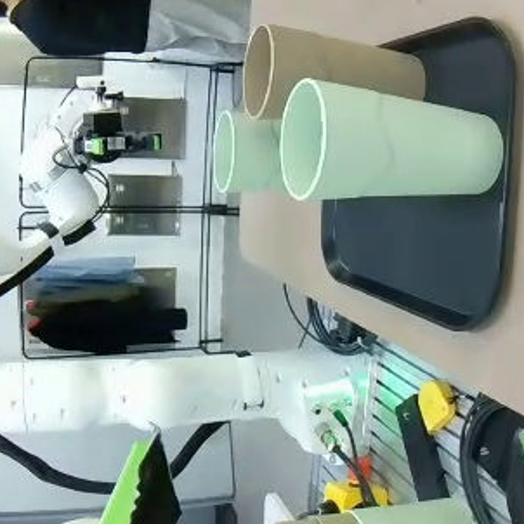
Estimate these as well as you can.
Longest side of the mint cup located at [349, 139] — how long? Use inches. My estimate is 6.8 in.
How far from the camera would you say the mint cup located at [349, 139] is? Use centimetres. Around 40.9 cm.
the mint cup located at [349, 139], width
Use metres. 0.071 m
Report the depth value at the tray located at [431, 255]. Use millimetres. Looks like 572 mm.
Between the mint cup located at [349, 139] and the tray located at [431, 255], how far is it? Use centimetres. It's about 19.4 cm.
